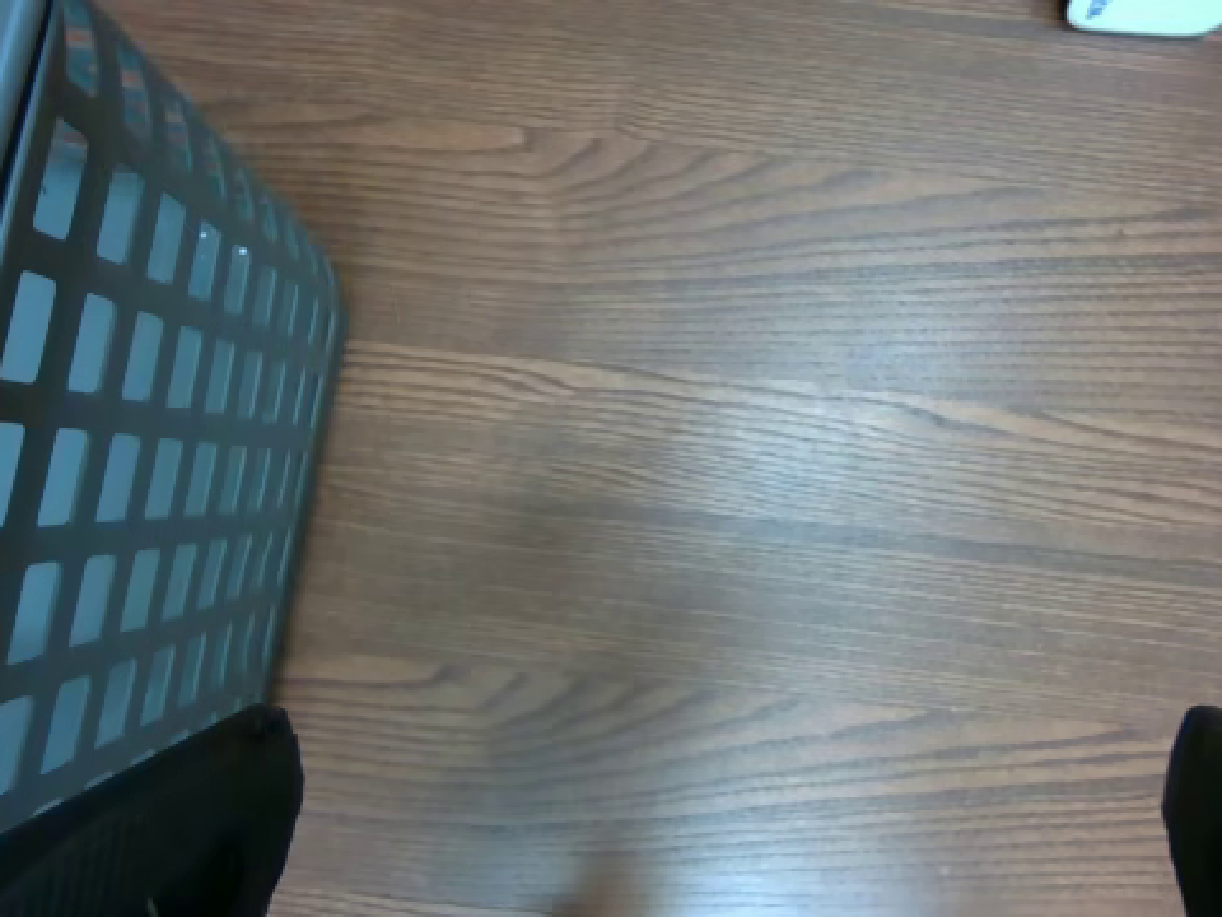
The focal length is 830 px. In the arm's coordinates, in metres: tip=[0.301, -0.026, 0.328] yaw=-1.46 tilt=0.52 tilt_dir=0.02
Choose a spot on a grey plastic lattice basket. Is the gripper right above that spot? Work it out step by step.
Grey plastic lattice basket: at (123, 319)
Going straight down, the gripper lands at: (680, 566)
Offset right in the picture ≈ -0.159 m
Offset up in the picture ≈ 0.079 m
Picture right, in the arm's axes = (cos(yaw), sin(yaw)) = (cos(-1.46), sin(-1.46)) = (0.111, -0.994)
Picture up, in the arm's axes = (-sin(yaw), cos(yaw)) = (0.994, 0.111)
Move = offset right * picture right + offset up * picture up = -0.159 * (0.111, -0.994) + 0.079 * (0.994, 0.111) = (0.061, 0.167) m
New position = tip + move = (0.301, -0.026) + (0.061, 0.167) = (0.362, 0.141) m
Length of the move = sqrt(0.061^2 + 0.167^2) = 0.178 m
Lined up (within 0.02 m)? 0.178 >= 0.02, so no
